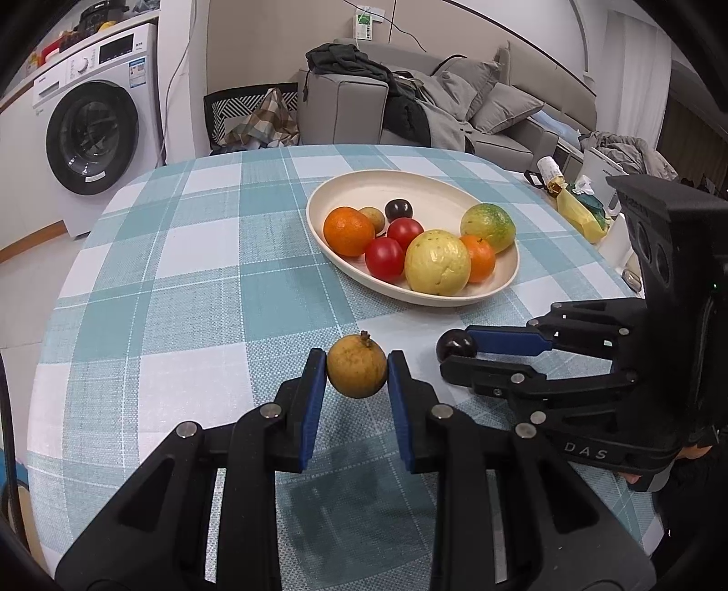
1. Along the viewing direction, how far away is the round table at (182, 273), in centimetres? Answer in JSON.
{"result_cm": 19.4}
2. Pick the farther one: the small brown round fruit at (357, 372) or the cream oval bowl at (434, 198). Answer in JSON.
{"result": "cream oval bowl"}
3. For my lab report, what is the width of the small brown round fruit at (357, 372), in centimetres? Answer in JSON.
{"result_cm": 2.6}
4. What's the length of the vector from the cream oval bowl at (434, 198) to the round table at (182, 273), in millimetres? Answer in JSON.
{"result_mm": 269}
